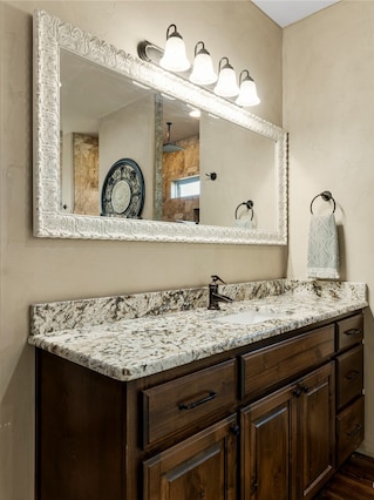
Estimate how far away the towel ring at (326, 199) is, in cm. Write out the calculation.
Edge pixels: (309, 203), (336, 203)
Physical size ≈ 17.2 cm
Size in pixels = 336 - 309 = 27 px
Focal length ≈ 360 px
Depth = focal length × physical size / size in pixels = 360 × 17.2 / 27 = 229.3 cm
